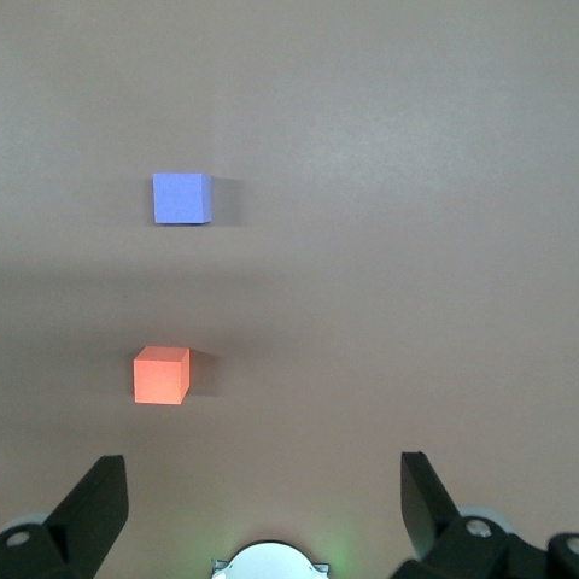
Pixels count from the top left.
[request] In pixel coordinates with the origin at the top-left and y increasing downward, which has the smaller y value: the orange block near (162,368) or the blue block near (180,193)?
[reply] the blue block
[request] Panning which way, right or left, would be a mistake if you want the orange block near (162,368) centred in the shot?
[reply] right
[request] If the camera pans right, does the orange block near (162,368) leave the frame earlier or later than whatever is at the centre right now?
[reply] earlier
